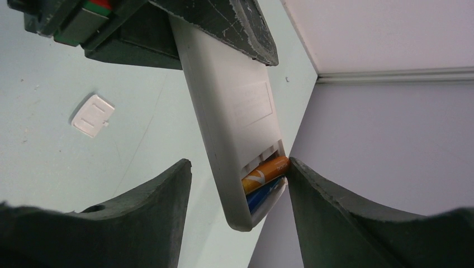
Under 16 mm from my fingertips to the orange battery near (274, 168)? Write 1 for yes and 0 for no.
0

